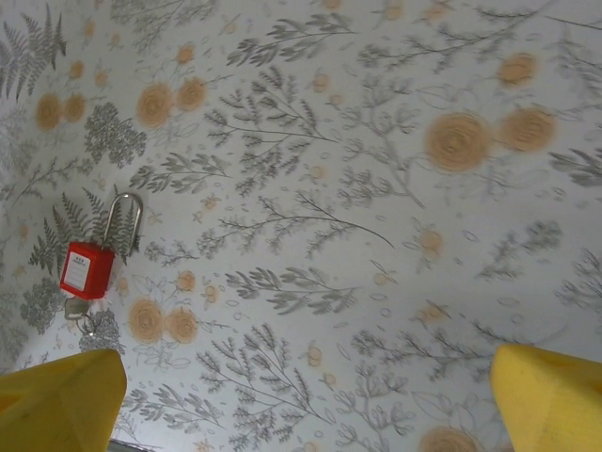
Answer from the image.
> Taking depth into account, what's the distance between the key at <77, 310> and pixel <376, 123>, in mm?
314 mm
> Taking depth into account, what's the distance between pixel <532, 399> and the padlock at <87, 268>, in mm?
350 mm
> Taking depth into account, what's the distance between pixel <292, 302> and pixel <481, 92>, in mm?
193 mm
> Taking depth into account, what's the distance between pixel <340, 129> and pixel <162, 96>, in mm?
174 mm
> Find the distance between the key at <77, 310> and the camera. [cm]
34.1 cm
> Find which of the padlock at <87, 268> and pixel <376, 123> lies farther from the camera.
The padlock at <87, 268>
